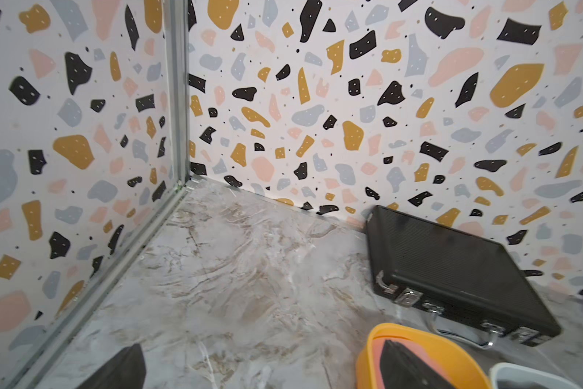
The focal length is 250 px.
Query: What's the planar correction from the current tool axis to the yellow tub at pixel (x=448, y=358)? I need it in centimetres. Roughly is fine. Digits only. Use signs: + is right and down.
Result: 27, 24
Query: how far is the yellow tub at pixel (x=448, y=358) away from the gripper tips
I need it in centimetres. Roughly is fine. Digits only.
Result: 40
